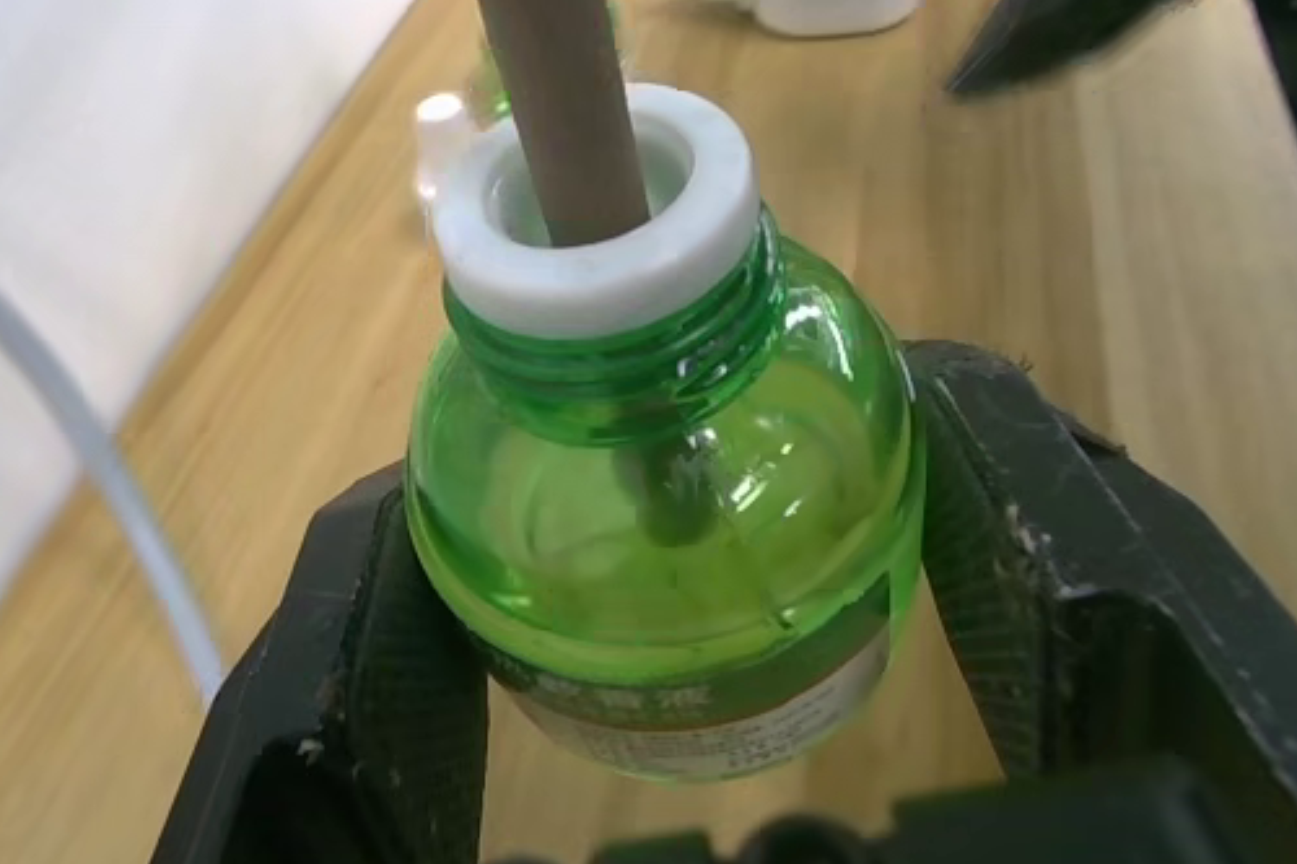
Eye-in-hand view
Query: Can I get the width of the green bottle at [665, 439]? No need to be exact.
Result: In reality, the green bottle at [665, 439] is 4 centimetres wide.
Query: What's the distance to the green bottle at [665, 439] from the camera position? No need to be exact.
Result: From the look of it, the green bottle at [665, 439] is 7 centimetres from the camera.
